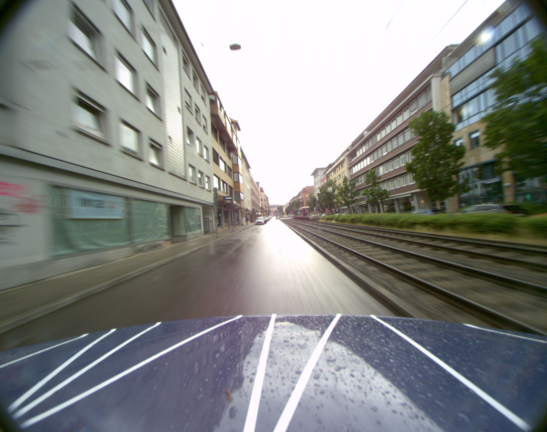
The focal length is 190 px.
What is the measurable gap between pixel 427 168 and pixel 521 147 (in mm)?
8079

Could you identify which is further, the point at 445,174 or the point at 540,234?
the point at 445,174

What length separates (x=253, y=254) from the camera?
8.66 meters

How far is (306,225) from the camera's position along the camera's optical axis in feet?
82.7

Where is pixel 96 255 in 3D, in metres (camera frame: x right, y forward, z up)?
(-6.02, 6.50, -1.28)

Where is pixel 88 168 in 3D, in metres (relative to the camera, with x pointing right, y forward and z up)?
(-6.09, 6.28, 1.62)

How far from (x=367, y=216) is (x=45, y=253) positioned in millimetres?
20163

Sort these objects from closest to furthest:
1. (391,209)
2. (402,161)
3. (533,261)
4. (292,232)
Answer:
(533,261)
(292,232)
(402,161)
(391,209)

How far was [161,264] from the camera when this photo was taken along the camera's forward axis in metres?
6.88

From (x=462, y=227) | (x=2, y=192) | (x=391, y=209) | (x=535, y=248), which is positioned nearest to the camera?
(x=2, y=192)

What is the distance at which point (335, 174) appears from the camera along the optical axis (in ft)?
208

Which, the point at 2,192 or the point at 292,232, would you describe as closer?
the point at 2,192

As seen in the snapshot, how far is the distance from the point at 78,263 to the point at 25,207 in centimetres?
201

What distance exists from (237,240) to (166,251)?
5.00m

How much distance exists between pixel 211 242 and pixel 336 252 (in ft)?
28.2

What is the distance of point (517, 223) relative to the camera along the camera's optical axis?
751 cm

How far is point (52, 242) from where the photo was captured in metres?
5.31

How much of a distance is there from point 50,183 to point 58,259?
6.94 feet

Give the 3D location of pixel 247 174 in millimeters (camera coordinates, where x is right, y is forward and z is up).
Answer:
(-6664, 47475, 10691)

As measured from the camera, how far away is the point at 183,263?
749cm

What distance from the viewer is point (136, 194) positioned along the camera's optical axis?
8598mm

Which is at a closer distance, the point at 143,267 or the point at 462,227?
the point at 143,267

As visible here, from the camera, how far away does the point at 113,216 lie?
24.1 feet
